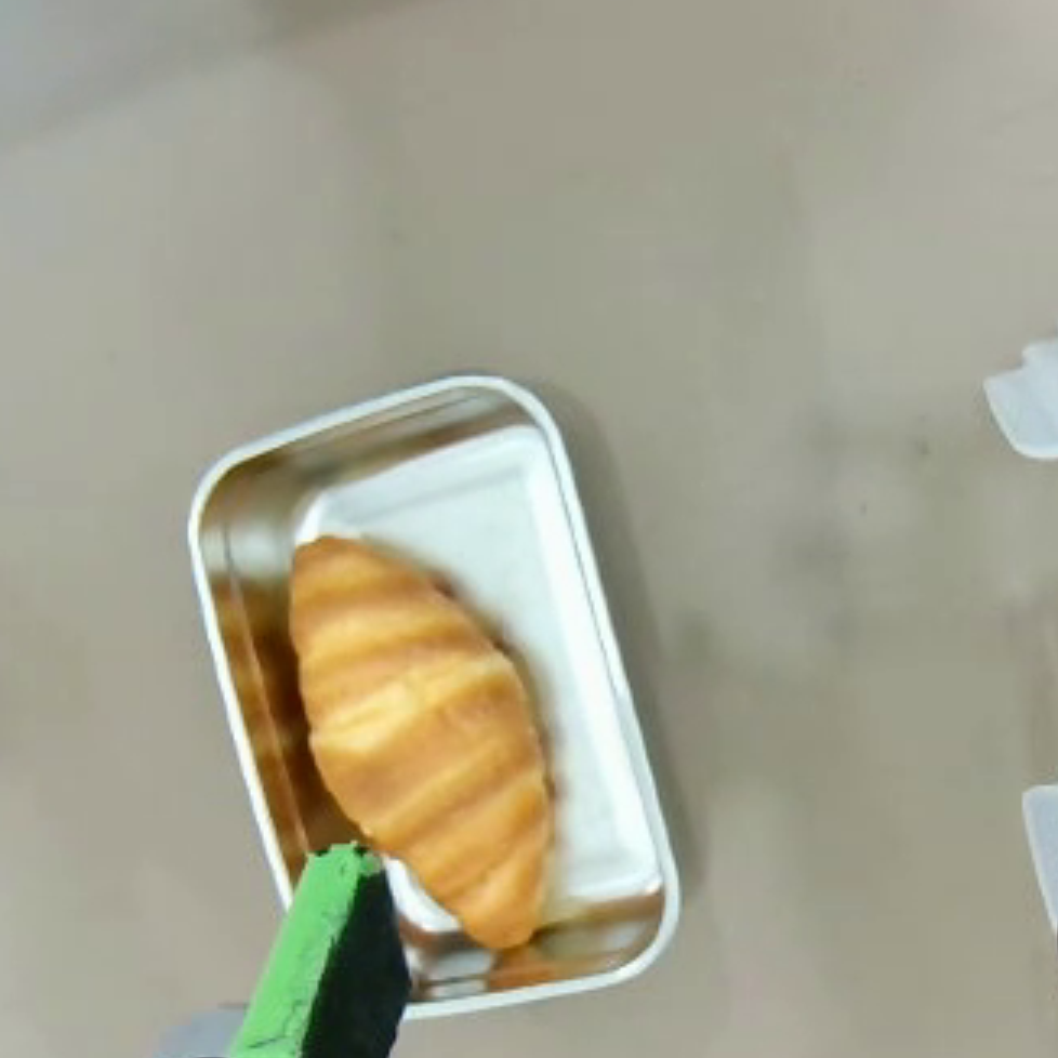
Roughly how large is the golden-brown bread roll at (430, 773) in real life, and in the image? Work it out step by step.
Actual span ≈ 11.7 cm
Edge pixels: (394, 556), (454, 915)
Apparent span = √((454 − 394)² + (915 − 556)²) = 364 px
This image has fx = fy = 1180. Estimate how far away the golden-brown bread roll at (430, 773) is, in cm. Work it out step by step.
Distance = focal length × actual span ÷ apparent span = 1180 × 11.7 ÷ 364 = 37.9 cm
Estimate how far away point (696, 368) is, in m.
0.376
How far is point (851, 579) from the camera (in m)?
0.373
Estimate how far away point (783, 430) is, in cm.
37.3
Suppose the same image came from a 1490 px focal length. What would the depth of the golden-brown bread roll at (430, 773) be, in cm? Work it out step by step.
Distance = focal length × actual span ÷ apparent span = 1490 × 11.7 ÷ 364 = 47.9 cm
